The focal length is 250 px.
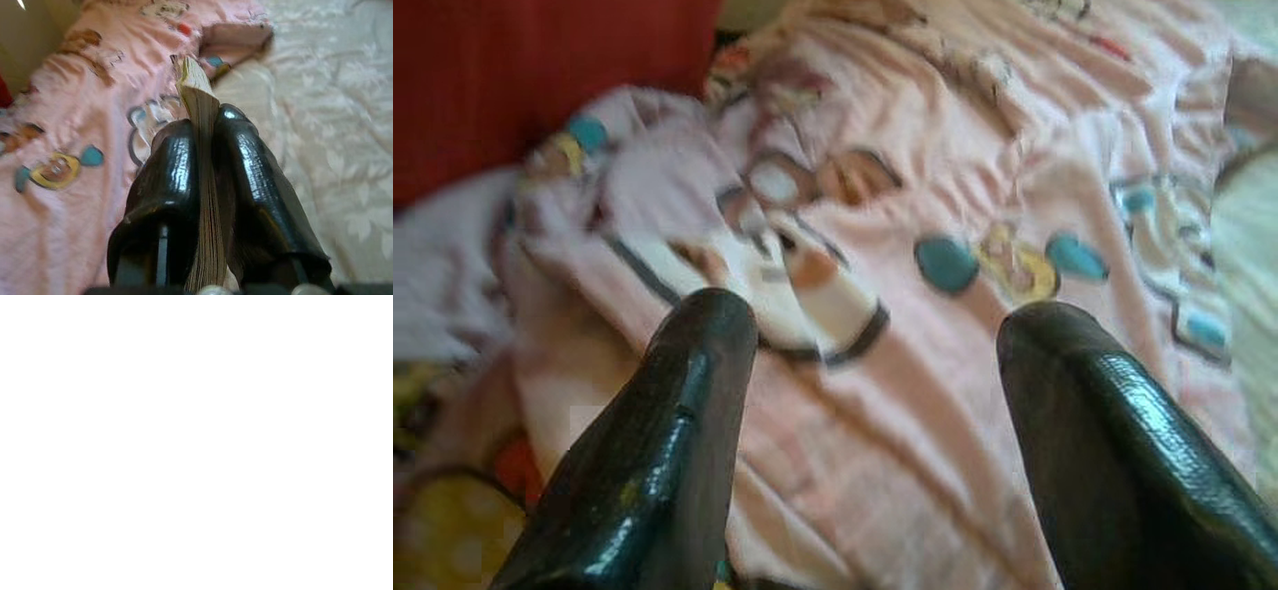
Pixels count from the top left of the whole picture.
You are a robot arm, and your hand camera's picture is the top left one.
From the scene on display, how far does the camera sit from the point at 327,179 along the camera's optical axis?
0.37 m

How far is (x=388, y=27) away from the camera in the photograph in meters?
0.62

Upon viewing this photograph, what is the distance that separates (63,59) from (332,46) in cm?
71.4

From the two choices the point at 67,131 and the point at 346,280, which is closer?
the point at 346,280

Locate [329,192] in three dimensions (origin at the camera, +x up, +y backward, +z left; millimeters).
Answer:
(-66, -360, -193)

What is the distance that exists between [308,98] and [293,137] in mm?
117

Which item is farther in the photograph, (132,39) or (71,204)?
(132,39)

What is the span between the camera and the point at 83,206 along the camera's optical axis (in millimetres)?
355

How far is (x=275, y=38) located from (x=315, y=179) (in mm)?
448

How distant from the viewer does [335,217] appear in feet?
1.10

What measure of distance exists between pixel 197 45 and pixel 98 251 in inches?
17.36

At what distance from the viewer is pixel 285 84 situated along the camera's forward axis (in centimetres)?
53.4

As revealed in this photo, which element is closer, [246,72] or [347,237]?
[347,237]

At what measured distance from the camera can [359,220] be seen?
0.33 metres

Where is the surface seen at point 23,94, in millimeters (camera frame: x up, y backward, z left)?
(130, -597, 423)

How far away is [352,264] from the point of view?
0.30 meters

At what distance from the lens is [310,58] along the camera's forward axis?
0.59 metres
